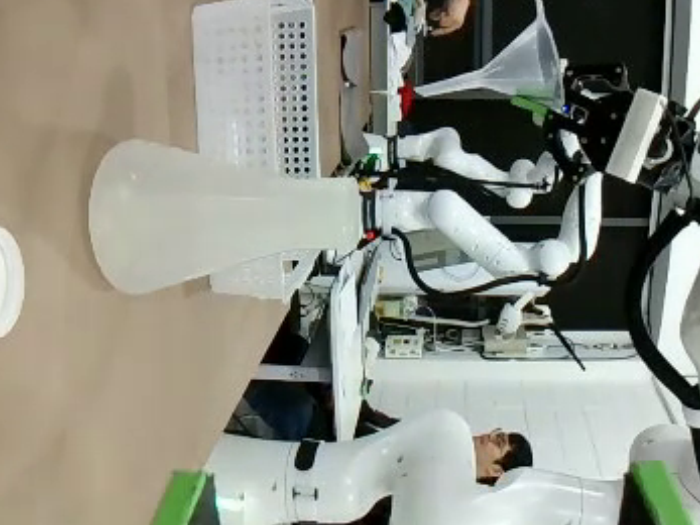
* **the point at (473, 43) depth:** 445.5cm
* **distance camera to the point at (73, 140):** 42.2cm
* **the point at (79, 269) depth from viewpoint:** 43.4cm
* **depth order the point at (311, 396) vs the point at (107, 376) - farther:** the point at (311, 396)
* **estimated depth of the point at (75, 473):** 41.8cm
